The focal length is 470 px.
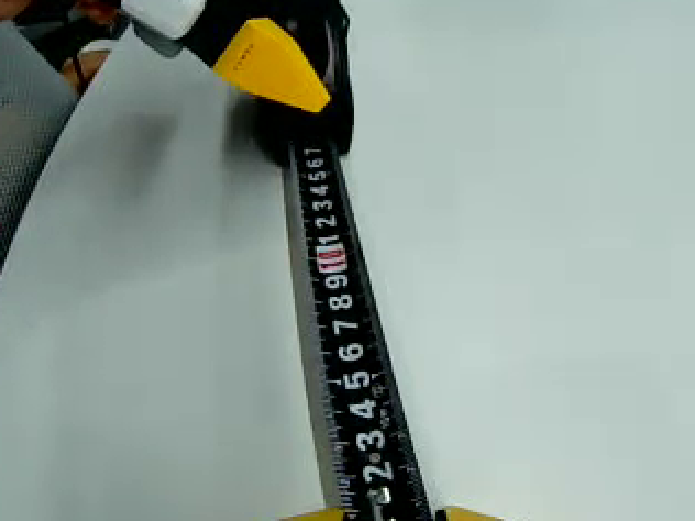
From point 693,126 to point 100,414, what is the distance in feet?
1.229

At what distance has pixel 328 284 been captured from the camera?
16.5cm

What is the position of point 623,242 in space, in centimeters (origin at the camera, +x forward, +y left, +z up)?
(18.4, -12.4, 0.9)

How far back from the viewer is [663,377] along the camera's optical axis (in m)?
0.142

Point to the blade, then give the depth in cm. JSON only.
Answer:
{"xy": [344, 359], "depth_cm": 14.2}

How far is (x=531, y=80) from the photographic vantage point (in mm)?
277

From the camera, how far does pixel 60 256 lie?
20.5 centimetres

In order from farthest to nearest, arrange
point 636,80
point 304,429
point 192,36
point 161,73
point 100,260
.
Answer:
point 161,73, point 636,80, point 100,260, point 192,36, point 304,429

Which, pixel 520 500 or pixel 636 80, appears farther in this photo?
pixel 636 80

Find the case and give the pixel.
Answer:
(306, 53)

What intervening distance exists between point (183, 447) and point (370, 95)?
0.709ft

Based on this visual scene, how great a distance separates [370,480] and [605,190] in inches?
7.15

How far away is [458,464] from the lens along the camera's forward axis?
0.436ft

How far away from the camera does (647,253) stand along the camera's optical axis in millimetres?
179

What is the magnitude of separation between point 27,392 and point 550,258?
9.02 inches

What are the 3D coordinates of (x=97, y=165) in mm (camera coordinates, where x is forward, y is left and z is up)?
(250, 152, 58)

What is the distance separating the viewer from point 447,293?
0.174 metres

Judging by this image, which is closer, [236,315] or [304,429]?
[304,429]

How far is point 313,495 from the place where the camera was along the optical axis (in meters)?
0.130
